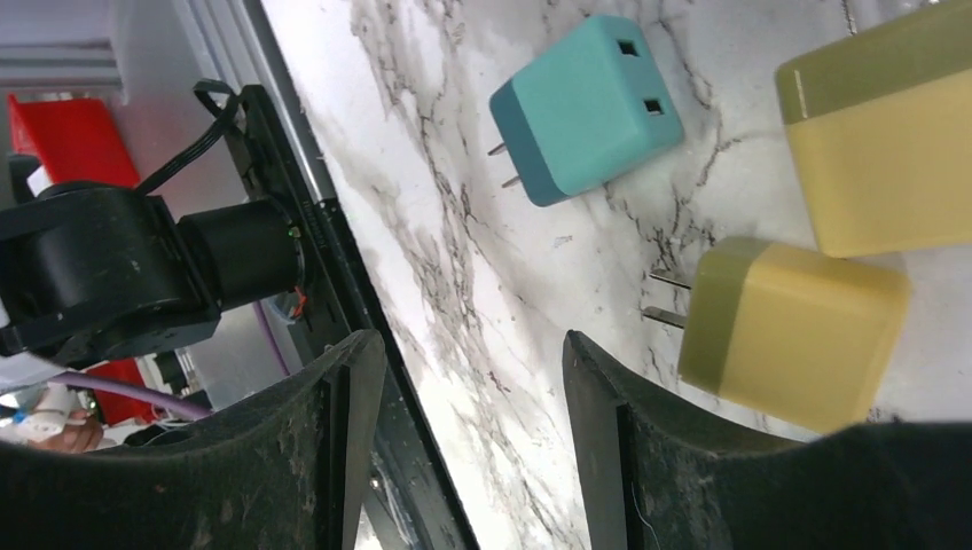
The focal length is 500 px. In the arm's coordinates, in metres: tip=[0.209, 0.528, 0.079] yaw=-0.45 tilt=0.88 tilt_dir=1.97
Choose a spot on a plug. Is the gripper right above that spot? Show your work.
Plug: at (585, 117)
Spot straight below the gripper: (581, 287)
Offset right in the picture ≈ 0.016 m
Offset up in the picture ≈ 0.063 m
Picture right, in the arm's axes = (cos(yaw), sin(yaw)) = (cos(-0.45), sin(-0.45)) = (0.900, -0.435)
Picture up, in the arm's axes = (-sin(yaw), cos(yaw)) = (0.435, 0.900)
Move = offset right × picture right + offset up × picture up = 0.016 × (0.900, -0.435) + 0.063 × (0.435, 0.900) = (0.042, 0.050) m
Target = tip + move = (0.209, 0.528) + (0.042, 0.050) = (0.251, 0.578) m
Distance to move = √(0.042² + 0.050²) = 0.065 m
Lined up (within 0.02 m)? 0.065 ≥ 0.02, so no
